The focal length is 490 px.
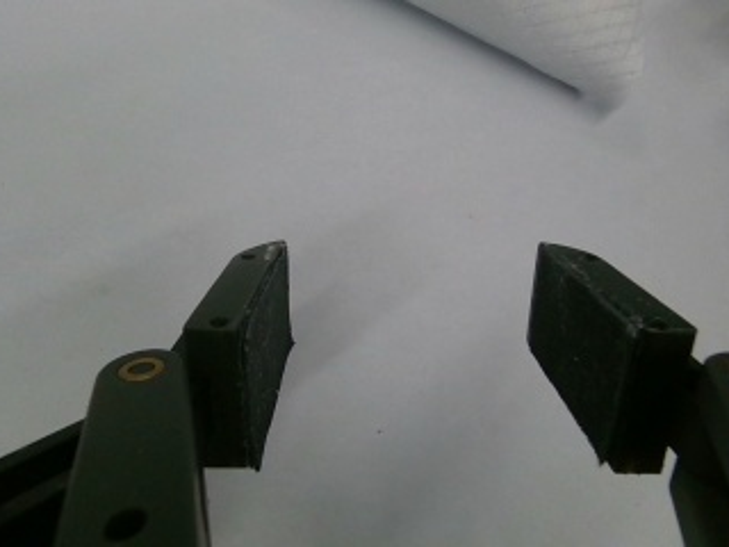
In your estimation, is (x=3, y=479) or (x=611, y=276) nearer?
(x=3, y=479)

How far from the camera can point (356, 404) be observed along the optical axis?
132mm

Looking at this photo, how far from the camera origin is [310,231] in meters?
0.145

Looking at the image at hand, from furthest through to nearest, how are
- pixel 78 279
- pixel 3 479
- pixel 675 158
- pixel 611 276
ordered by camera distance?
pixel 675 158
pixel 78 279
pixel 611 276
pixel 3 479

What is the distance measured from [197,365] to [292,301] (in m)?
0.065

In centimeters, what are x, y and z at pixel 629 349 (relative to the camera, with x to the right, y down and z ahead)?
(3.9, 1.1, 7.2)

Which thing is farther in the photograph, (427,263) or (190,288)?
(427,263)

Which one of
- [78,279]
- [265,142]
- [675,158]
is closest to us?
[78,279]

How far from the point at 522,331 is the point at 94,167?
0.134 metres

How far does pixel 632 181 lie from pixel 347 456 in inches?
6.02

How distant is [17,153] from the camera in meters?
0.130

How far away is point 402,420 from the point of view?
5.27 inches

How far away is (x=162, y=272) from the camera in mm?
130

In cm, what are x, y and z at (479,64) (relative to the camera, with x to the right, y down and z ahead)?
(4.4, -8.1, 19.0)

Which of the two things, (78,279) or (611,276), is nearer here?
(611,276)

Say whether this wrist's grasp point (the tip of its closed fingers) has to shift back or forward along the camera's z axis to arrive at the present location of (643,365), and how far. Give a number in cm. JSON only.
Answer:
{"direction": "back", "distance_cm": 4.0}

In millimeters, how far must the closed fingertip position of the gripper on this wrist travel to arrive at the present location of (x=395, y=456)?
45

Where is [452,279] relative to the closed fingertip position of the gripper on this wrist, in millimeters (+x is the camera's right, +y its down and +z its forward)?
(18, -5, 41)

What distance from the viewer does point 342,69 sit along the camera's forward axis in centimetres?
17.0

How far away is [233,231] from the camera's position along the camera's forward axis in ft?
0.456

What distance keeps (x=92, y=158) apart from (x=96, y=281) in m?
0.036

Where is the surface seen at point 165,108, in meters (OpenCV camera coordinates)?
(-0.060, -0.049, 0.146)

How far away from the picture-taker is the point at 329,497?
12.2 cm

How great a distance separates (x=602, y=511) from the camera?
143 mm

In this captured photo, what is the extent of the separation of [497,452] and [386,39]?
0.477 feet

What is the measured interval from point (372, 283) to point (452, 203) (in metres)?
0.042

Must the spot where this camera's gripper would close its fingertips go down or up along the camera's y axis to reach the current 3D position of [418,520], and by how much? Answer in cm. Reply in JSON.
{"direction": "down", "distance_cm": 5.7}
